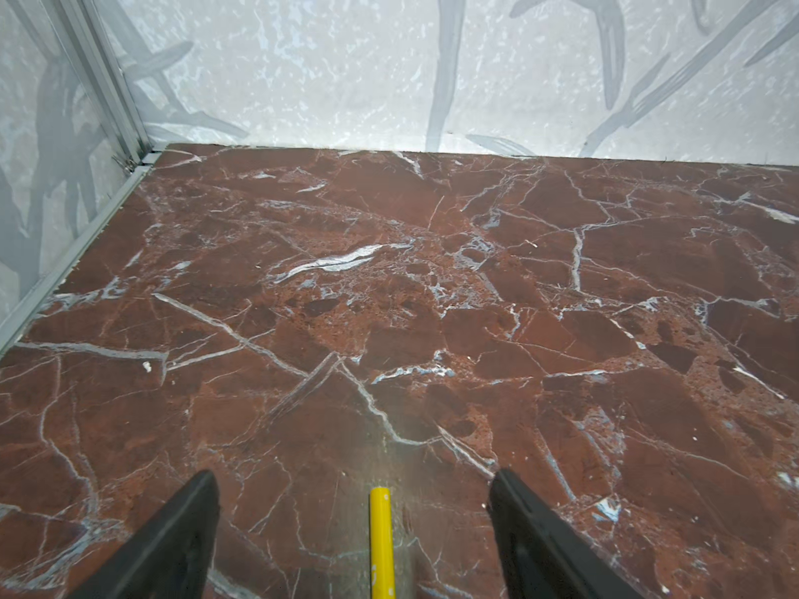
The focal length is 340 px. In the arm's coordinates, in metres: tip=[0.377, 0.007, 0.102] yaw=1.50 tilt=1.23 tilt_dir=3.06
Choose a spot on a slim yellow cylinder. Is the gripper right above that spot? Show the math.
Slim yellow cylinder: at (382, 539)
Going straight down, the gripper lands at: (349, 555)
Error right in the picture ~ 0.015 m
Error up in the picture ~ 0.004 m
Picture right, in the arm's axes = (cos(yaw), sin(yaw)) = (cos(1.50), sin(1.50)) = (0.071, 0.997)
Picture up, in the arm's axes = (-sin(yaw), cos(yaw)) = (-0.997, 0.071)
Move = error right * picture right + error up * picture up = 0.015 * (0.071, 0.997) + 0.004 * (-0.997, 0.071) = (-0.003, 0.015) m
Target = tip + move = (0.377, 0.007) + (-0.003, 0.015) = (0.374, 0.022) m
Length of the move = sqrt((-0.003)**2 + 0.015**2) = 0.015 m
Lined up (within 0.02 m)? 0.015 < 0.02, so yes
